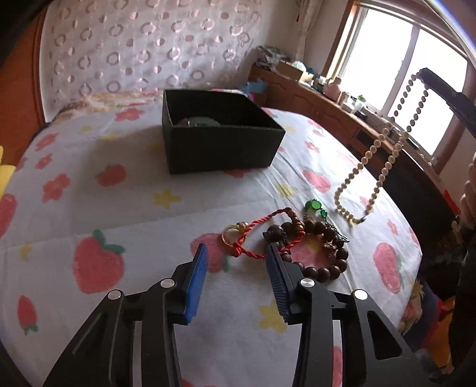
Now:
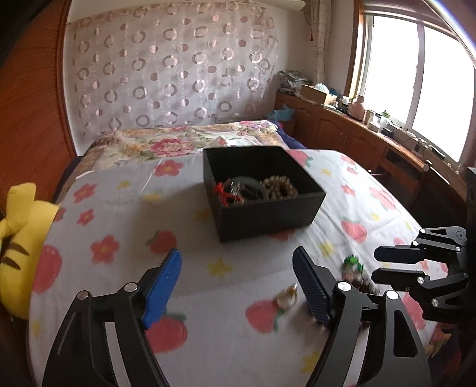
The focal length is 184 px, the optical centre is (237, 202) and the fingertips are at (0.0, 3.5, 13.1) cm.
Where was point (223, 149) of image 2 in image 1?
[182, 91]
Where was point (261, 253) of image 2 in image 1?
[214, 187]
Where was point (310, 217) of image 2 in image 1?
[267, 157]
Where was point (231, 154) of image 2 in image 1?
[191, 97]
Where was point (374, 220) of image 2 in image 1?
[339, 176]
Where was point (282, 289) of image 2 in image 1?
[234, 223]
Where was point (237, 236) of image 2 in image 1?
[189, 167]
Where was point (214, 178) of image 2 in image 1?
[170, 114]
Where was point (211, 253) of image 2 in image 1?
[159, 185]
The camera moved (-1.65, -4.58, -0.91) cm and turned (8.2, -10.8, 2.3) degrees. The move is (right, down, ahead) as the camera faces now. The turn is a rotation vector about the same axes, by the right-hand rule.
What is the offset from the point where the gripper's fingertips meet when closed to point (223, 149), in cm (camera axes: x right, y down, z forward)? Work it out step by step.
Match in image 1: (182, 91)
Lens distortion: too large to triangulate
Depth by eye ≈ 26.0 cm
Right of the camera ≈ -2.1 cm
Down from the camera ≈ -7.8 cm
Offset = (right, down, depth) - fingertips = (-2.1, -7.8, 26.0) - (0.0, 3.5, 13.1) = (-2.1, -11.3, 12.9) cm
Between the fingers? no
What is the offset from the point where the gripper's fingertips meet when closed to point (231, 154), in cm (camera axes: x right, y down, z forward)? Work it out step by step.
Match in image 1: (191, 97)
Lens distortion: too large to triangulate
Depth by eye ≈ 26.7 cm
Right of the camera ≈ -1.0 cm
Down from the camera ≈ -7.2 cm
Offset = (right, down, depth) - fingertips = (-1.0, -7.2, 26.7) - (0.0, 3.5, 13.1) = (-1.0, -10.7, 13.6) cm
Between the fingers? no
